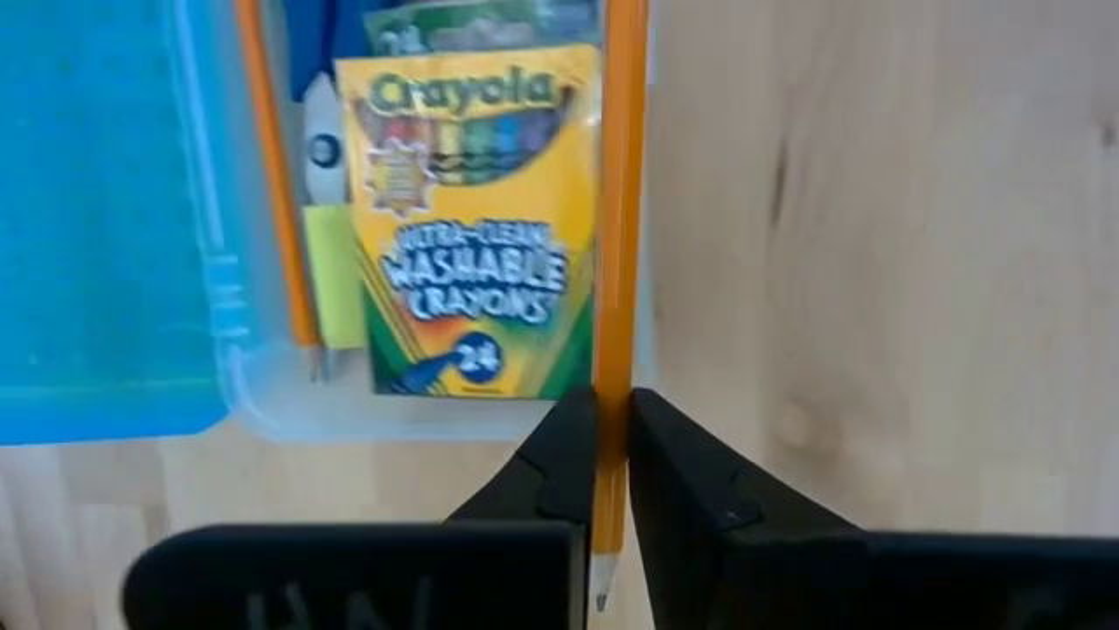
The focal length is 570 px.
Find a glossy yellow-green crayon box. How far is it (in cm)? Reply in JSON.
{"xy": [472, 123], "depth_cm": 15.1}
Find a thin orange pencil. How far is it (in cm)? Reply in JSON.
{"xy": [619, 261], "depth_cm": 10.3}
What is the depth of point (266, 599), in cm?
3.6
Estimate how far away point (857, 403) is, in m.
0.18
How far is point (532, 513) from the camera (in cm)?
6.2
